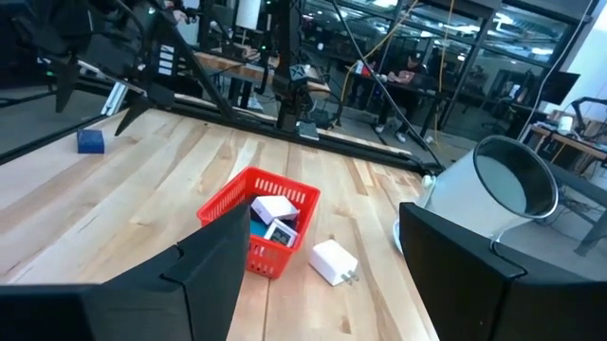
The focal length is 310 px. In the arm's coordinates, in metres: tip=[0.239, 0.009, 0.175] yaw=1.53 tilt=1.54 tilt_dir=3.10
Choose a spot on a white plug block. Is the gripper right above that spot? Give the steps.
White plug block: at (334, 261)
Going straight down, the gripper lands: below the picture
Offset right in the picture ~ 0.064 m
Offset up in the picture ~ 0.193 m
Picture right, in the arm's axes = (cos(yaw), sin(yaw)) = (cos(1.53), sin(1.53)) = (0.041, 0.999)
Picture up, in the arm's axes = (-sin(yaw), cos(yaw)) = (-0.999, 0.041)
Move = offset right * picture right + offset up * picture up = 0.064 * (0.041, 0.999) + 0.193 * (-0.999, 0.041) = (-0.190, 0.072) m
Goal = tip + move = (0.239, 0.009) + (-0.190, 0.072) = (0.049, 0.081) m
Length of the move = sqrt((-0.190)**2 + 0.072**2) = 0.203 m
Lined up (within 0.02 m)? 0.203 >= 0.02, so no
